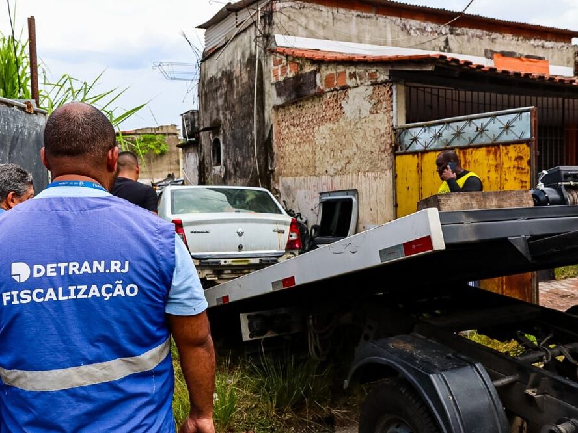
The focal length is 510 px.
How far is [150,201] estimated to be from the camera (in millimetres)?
4803

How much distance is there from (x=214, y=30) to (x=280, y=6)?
3.96 m

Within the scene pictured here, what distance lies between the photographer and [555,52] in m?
14.8

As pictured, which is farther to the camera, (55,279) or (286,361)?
(286,361)

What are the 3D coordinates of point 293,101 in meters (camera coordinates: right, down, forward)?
(0.10, -2.41, 10.69)

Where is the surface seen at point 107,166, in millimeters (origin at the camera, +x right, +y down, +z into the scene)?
(-564, -155, 1603)

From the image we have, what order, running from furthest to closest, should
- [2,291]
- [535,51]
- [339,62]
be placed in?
[535,51] > [339,62] > [2,291]

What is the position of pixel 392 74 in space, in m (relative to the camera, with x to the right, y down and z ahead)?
(1.64, -2.26, 8.12)

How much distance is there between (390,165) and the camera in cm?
831

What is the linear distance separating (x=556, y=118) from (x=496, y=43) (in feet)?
11.2

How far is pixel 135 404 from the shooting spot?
58.3 inches

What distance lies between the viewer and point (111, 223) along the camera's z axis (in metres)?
1.46

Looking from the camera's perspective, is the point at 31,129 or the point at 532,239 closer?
the point at 532,239

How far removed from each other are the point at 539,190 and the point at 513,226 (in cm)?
102

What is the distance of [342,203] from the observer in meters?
9.27

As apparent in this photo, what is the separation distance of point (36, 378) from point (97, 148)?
68cm

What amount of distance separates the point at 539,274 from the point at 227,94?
29.4 ft

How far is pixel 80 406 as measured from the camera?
1414 millimetres

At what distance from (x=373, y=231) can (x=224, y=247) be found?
377 cm

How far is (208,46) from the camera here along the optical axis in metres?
15.1

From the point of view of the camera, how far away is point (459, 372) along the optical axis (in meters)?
2.13

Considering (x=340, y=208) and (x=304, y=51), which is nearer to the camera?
(x=340, y=208)

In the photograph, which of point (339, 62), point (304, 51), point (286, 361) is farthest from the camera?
point (304, 51)
